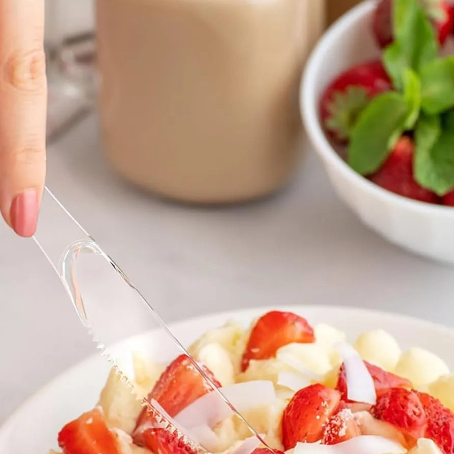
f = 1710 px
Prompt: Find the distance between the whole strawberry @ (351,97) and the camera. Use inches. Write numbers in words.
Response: Thirty inches.

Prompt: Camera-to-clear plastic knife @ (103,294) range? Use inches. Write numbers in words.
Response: Twenty-three inches.

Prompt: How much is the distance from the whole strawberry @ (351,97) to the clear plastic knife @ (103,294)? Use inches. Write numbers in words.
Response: Ten inches.

